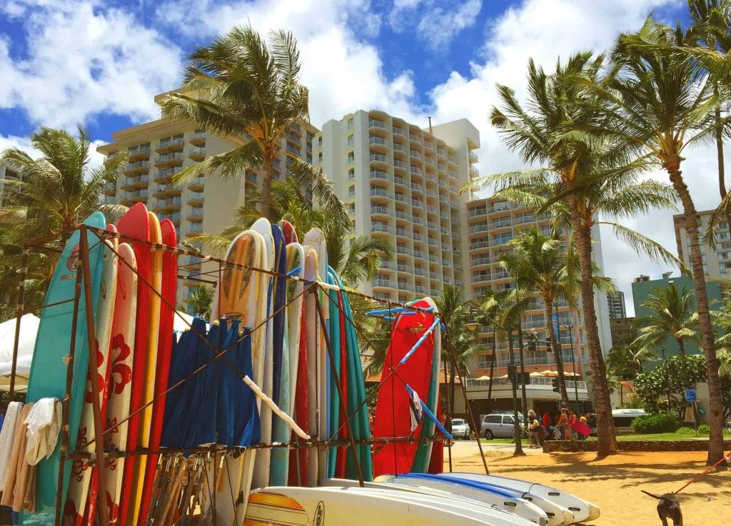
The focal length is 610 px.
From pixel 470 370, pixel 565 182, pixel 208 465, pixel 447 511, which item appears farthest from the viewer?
pixel 470 370

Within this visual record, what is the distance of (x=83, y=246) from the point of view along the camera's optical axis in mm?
5637

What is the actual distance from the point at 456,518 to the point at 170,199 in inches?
2444

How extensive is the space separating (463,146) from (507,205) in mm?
9063

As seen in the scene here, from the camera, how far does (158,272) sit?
6777mm

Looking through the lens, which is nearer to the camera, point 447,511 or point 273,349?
point 447,511

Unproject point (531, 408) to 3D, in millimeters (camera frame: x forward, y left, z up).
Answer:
(47594, -12854, -11278)

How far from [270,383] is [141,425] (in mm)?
1624

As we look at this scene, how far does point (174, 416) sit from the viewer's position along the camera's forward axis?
22.2ft

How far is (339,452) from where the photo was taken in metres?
8.57

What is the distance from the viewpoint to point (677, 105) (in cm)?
1447

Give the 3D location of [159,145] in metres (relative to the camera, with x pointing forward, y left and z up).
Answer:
(65.81, 22.06, 12.54)

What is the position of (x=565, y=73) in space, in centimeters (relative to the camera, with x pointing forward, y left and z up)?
(1853, -602, 573)

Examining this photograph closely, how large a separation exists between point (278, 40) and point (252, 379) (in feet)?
37.8

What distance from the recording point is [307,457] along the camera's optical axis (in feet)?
26.0

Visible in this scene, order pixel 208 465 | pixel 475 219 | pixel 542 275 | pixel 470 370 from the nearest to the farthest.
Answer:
pixel 208 465 → pixel 542 275 → pixel 470 370 → pixel 475 219

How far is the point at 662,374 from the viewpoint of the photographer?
35.9 meters

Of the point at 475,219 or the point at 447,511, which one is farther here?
the point at 475,219

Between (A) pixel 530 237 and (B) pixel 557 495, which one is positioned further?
(A) pixel 530 237

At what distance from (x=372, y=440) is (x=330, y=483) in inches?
41.9

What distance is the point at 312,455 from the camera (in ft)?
25.9

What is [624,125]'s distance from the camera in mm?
15094

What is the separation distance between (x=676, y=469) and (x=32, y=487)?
43.3 feet
